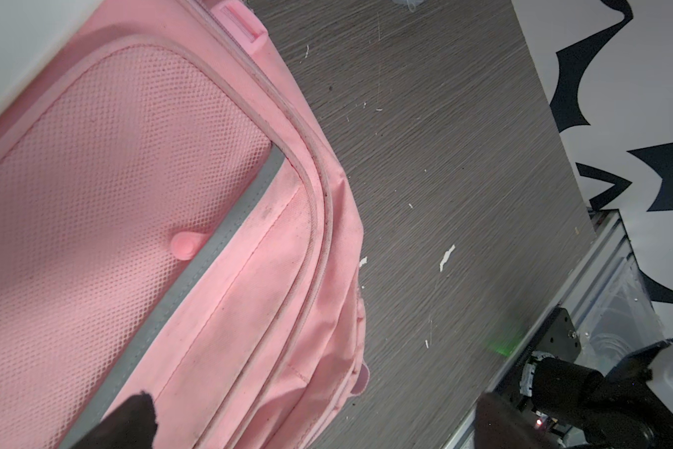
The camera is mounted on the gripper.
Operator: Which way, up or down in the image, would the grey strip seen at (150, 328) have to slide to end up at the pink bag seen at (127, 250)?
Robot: up
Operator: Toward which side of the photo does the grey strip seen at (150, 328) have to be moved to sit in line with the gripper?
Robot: right
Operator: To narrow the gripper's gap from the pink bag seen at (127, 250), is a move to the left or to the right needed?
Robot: left
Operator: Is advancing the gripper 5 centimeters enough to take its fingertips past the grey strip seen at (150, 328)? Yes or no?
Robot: no
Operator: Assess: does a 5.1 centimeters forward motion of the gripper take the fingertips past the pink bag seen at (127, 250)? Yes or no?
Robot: no
